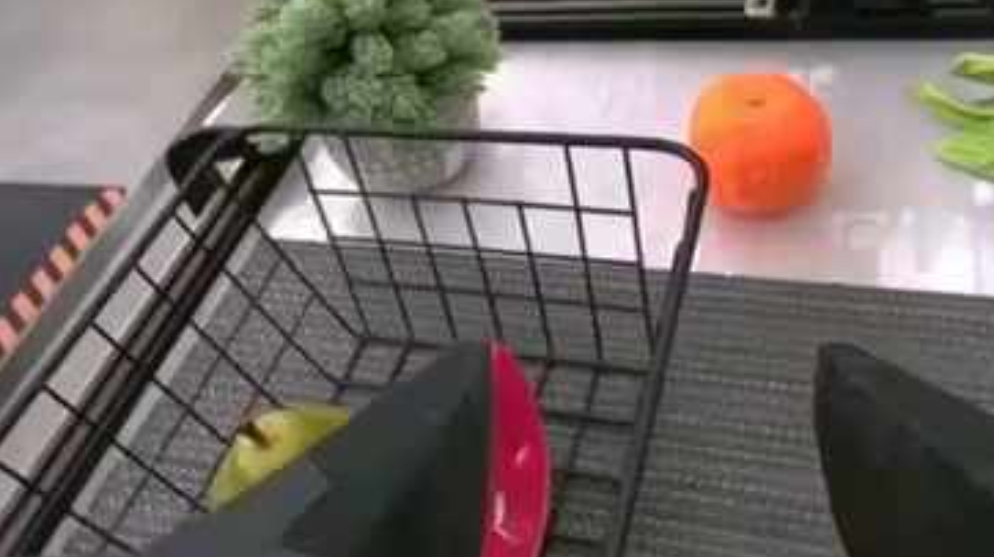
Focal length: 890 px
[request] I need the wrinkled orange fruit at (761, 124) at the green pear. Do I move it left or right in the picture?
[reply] left
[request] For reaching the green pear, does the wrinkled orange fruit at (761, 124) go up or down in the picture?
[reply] down
